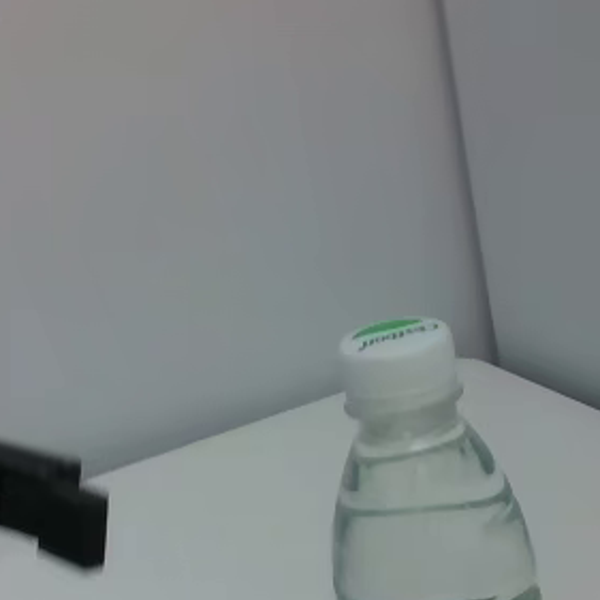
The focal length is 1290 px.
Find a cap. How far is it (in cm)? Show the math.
Pixel: (396, 361)
Endpoints: (345, 374), (455, 356)
Span in the image = √((455 − 345)² + (374 − 356)²) = 111 px
True span ≈ 3.0 cm
Distance from the camera = focal length × true span / span in the image = 1290 × 3.0 / 111 = 34.9 cm
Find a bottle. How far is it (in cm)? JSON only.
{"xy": [434, 564], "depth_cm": 36.2}
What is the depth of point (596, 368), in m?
0.764
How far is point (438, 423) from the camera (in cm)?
35.6
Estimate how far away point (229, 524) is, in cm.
69.4
